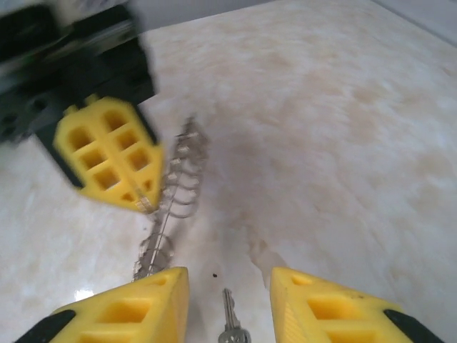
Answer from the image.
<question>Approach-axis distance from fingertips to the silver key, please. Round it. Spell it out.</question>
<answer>Eight centimetres</answer>
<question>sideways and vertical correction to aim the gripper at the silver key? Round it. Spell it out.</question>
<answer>Right: zero centimetres, down: fourteen centimetres</answer>
